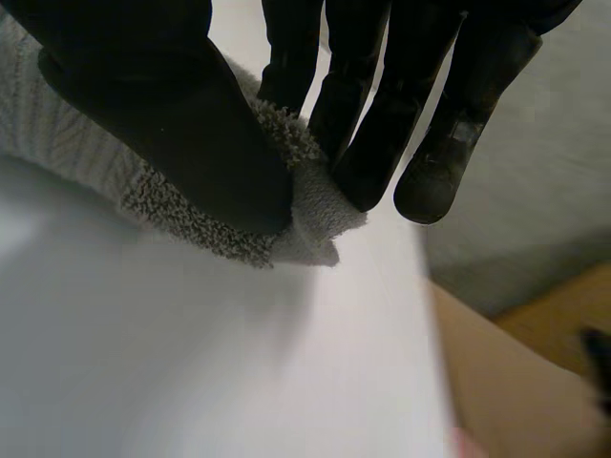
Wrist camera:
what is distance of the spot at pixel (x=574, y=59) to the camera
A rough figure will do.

58 cm.

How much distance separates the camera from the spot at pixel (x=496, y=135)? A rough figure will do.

67 cm.

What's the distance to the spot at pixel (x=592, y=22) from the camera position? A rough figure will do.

55 cm.

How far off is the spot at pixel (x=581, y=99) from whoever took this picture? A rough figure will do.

61 cm.

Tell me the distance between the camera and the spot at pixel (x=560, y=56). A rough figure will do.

59 cm.

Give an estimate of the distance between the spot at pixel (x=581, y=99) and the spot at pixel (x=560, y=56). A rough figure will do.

8 cm.

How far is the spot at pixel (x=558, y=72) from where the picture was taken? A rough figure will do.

60 cm.

